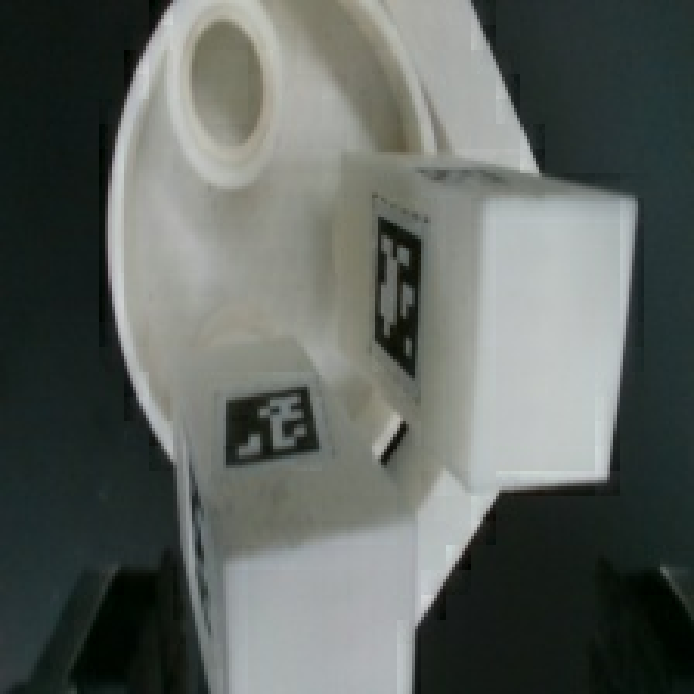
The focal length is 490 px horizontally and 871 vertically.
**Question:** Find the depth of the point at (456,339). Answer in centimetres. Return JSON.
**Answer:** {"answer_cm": 10.5}

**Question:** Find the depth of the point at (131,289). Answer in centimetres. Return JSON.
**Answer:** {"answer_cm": 14.7}

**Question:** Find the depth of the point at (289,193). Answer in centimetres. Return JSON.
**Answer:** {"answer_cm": 16.7}

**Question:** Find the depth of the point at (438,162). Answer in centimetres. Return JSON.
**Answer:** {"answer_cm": 13.8}

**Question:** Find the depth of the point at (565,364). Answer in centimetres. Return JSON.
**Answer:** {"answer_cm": 10.4}

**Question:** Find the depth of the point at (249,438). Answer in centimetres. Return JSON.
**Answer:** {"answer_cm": 10.8}

